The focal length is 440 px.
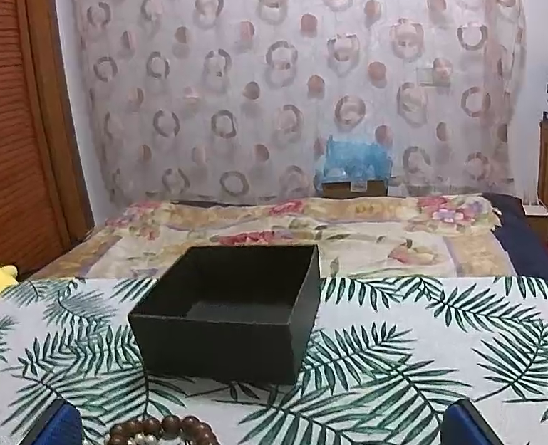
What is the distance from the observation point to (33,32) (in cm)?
127.0

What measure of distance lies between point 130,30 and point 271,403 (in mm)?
2306

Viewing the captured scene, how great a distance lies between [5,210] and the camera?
1.163m

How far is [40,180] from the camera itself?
4.385 ft

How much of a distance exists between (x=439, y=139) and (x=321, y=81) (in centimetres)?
64.5

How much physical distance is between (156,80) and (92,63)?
1.365 ft

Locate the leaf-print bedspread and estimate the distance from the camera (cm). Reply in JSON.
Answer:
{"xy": [407, 444], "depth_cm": 24.0}

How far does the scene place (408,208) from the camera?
1.445m

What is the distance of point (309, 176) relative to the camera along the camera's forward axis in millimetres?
2259

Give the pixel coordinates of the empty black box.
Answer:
[224,311]

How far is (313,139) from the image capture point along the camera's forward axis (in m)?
2.198

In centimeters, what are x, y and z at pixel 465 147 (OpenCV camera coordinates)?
(94.9, -39.5, 202.8)

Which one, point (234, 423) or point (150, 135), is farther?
point (150, 135)

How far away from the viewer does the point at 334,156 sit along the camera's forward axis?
2.173 meters

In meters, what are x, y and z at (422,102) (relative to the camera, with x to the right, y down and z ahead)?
(0.723, -0.607, 2.025)

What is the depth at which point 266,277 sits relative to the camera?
16.23 inches

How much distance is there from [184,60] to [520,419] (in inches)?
87.71

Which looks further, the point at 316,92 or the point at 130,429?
the point at 316,92

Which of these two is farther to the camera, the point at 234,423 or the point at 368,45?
the point at 368,45
